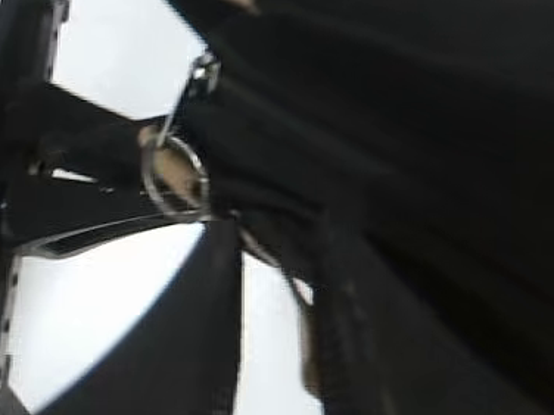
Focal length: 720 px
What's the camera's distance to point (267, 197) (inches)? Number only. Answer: 6.7
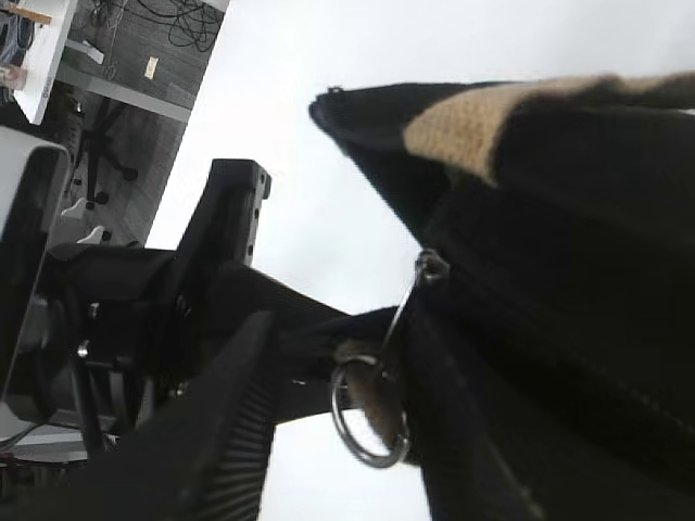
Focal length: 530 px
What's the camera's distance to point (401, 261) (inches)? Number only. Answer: 13.7
